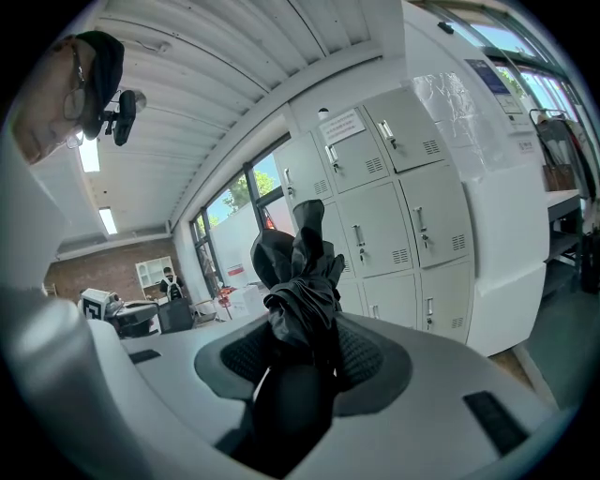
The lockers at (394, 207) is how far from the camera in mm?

Its depth is about 597 millimetres.

